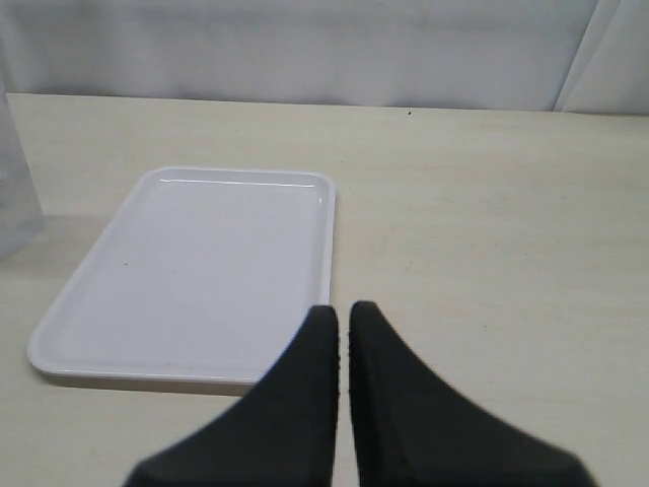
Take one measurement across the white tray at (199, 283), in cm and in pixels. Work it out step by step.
Physical size ≈ 20.2 cm
Opposite edges: (77, 269), (329, 281)
Apparent size = sqrt((329 - 77)^2 + (281 - 269)^2) = 252 px
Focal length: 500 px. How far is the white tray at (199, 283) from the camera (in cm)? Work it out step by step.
Depth = focal length * physical size / apparent size = 500 * 20.2 / 252 = 40.1 cm
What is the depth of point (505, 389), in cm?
33.5
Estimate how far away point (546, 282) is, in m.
0.42
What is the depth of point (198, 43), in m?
0.69
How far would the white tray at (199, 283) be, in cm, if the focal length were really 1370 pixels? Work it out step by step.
Depth = focal length * physical size / apparent size = 1370 * 20.2 / 252 = 109.8 cm
